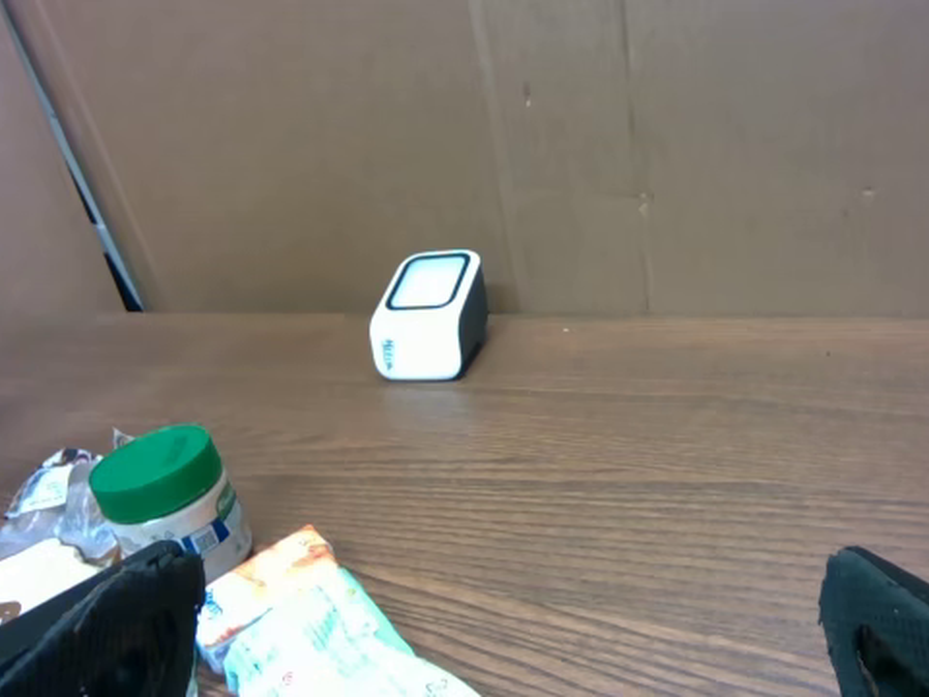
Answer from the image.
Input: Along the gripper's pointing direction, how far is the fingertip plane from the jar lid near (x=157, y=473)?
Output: 211 mm
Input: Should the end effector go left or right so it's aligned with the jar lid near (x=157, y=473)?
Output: left
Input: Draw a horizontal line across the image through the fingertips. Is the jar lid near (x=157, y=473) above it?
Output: yes
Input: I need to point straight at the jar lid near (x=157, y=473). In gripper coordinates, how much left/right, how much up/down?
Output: 204 mm to the left, then 136 mm down
